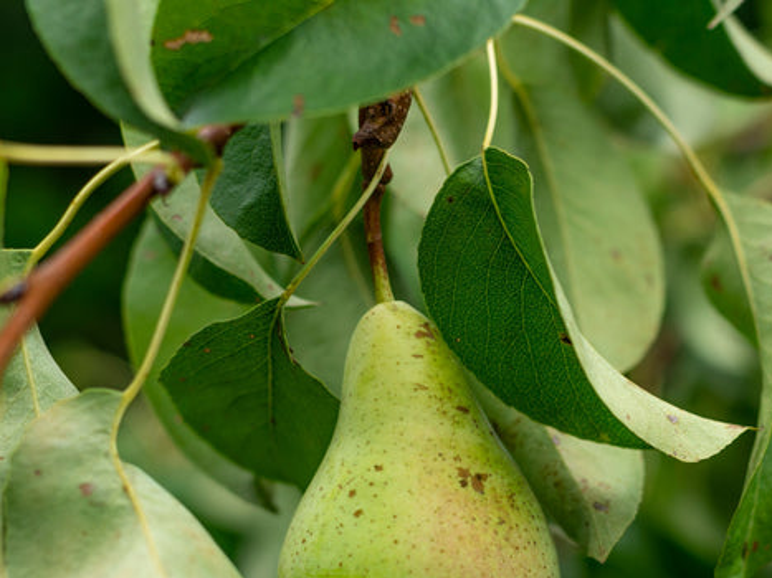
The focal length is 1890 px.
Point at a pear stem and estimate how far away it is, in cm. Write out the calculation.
Location: (372, 154)
Opposite edges: (376, 301), (384, 99)
Apparent size = √((384 − 376)² + (301 − 99)²) = 202 px
Physical size ≈ 4.0 cm
Distance from the camera = focal length × physical size / apparent size = 1890 × 4.0 / 202 = 37.4 cm
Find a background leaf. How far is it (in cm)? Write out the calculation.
Location: (586, 203)
Opposite edges: (523, 32), (638, 359)
Apparent size = √((638 − 523)² + (359 − 32)²) = 347 px
Physical size ≈ 8.4 cm
Distance from the camera = focal length × physical size / apparent size = 1890 × 8.4 / 347 = 45.8 cm
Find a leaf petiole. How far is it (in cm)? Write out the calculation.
Location: (171, 298)
Opposite edges: (114, 436), (217, 159)
Apparent size = √((217 − 114)² + (436 − 159)²) = 296 px
Physical size ≈ 5.6 cm
Distance from the camera = focal length × physical size / apparent size = 1890 × 5.6 / 296 = 35.8 cm
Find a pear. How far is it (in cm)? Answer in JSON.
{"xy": [415, 549], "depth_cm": 35.0}
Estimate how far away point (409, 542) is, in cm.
35.0
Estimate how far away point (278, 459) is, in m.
0.420
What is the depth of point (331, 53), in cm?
34.5
